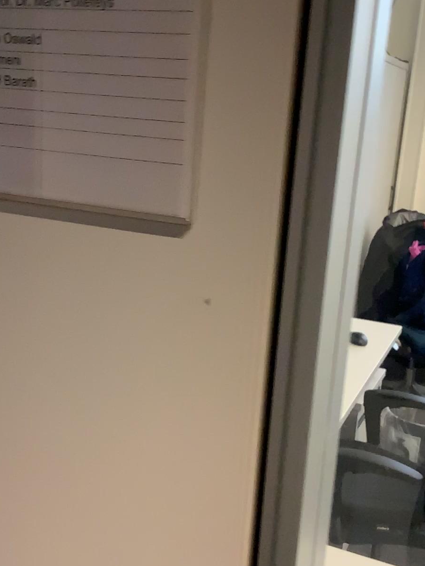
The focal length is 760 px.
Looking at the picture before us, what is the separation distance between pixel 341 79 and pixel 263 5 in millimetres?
63

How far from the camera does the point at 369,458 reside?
2.09 metres

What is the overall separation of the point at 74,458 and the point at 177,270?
157 mm

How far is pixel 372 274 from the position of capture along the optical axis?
1.96m

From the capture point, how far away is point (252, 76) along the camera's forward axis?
0.43 meters

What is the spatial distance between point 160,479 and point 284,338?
129mm

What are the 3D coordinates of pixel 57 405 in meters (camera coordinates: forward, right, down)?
(0.51, -0.11, 0.08)

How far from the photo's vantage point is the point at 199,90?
43 centimetres

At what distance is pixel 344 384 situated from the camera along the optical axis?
1.05 meters

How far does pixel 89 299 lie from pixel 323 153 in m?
0.18

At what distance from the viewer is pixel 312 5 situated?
1.33 feet

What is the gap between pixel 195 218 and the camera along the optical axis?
1.47 ft

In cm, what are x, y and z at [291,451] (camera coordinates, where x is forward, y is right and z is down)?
(46, 5, 10)

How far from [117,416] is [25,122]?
20 cm

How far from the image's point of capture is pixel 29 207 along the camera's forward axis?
1.65 feet

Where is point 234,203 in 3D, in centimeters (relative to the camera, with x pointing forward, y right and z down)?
(44, 1, -5)

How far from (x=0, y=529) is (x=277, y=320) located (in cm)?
27

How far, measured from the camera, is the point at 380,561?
1887mm
